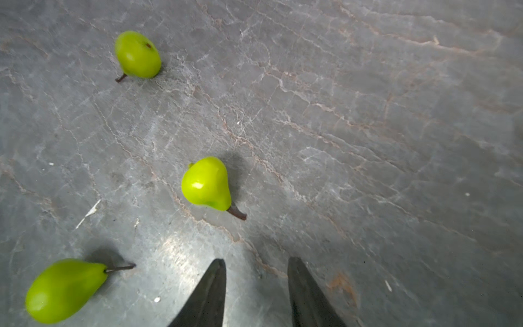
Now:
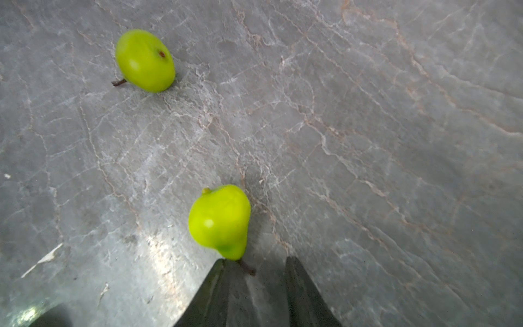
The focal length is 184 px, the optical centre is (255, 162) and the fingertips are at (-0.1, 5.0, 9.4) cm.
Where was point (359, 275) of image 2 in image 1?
[320, 169]
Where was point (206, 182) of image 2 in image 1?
[198, 133]
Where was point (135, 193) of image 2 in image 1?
[146, 153]
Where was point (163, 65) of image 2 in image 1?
[150, 53]
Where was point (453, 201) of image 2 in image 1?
[384, 102]
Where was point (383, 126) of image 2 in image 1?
[324, 62]
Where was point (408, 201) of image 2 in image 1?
[350, 110]
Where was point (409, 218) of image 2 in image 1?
[352, 122]
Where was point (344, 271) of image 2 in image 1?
[309, 169]
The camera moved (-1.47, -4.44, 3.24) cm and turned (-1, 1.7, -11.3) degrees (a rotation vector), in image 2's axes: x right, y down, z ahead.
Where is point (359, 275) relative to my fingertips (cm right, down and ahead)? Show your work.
Same point in image 1: (320, 169)
Lens distortion: small
Corrected for the turn = (320, 169) rotated by (1, -1.7, 11.3) degrees = (312, 178)
Parallax in y = 178 - 275 = -97 px
Pixels from centre = 178 - 162 = 16 px
Depth = (focal length * move down - pixels from centre * move ahead) / parallax = (184 * (-4.44) - 16 * 3.24) / (-97) = (-816.96 - 51.84) / (-97) = -868.8 / (-97) = 9.0 cm
Right of the camera: about 5.1 cm
Down from the camera: about 5.2 cm
From the fingertips = (right, down, depth) - fingertips = (5.1, 5.2, 9.0) - (-0.1, 5.0, 9.4) = (5.2, 0.2, -0.4) cm
Is that point where the fingertips would close? no
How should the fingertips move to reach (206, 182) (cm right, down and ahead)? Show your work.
Same point in image 1: (198, 133)
Lens distortion: small
Corrected for the turn = (198, 133) rotated by (1, -1.7, 11.3) degrees = (199, 118)
Parallax in y = 118 - 182 = -64 px
Pixels from centre = 118 - 162 = -44 px
Depth = (focal length * move down - pixels from centre * move ahead) / parallax = (184 * (-4.44) - (-44) * 3.24) / (-64) = (-816.96 - (-142.56)) / (-64) = -674.4 / (-64) = 10.5 cm
Right of the camera = (x - centre x) * depth / focal length = (206 - 255) * 10.5 / 184 = -2.8 cm
Down from the camera = (y - centre y) * depth / focal length = (182 - 162) * 10.5 / 184 = 1.1 cm
From the fingertips = (right, down, depth) - fingertips = (-2.8, 1.1, 10.5) - (-0.1, 5.0, 9.4) = (-2.7, -3.9, 1.1) cm
Is that point where the fingertips would close? no
